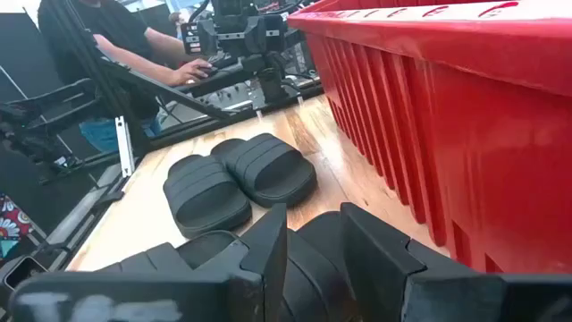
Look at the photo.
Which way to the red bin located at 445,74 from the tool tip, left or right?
right

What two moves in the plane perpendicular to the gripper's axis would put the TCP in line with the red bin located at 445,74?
right 2.6 in, up 1.8 in

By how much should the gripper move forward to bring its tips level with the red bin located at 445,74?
1.9 in

